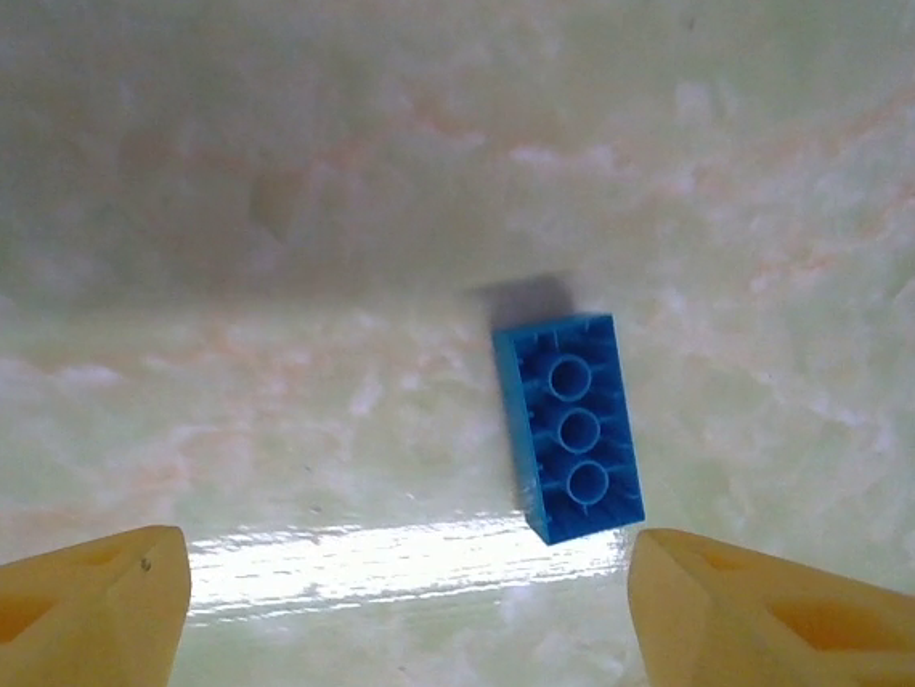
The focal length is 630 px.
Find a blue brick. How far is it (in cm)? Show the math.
Position in the image: (564, 395)
Endpoints: (551, 321), (588, 533)
Span in the image = sqrt((588 - 551)^2 + (533 - 321)^2) = 215 px
Real span ≈ 6.5 cm
Distance = focal length * real span / span in the image = 630 * 6.5 / 215 = 19.0 cm
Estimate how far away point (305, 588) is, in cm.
19.8
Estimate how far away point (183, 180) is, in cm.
18.5
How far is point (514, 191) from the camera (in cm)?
20.1
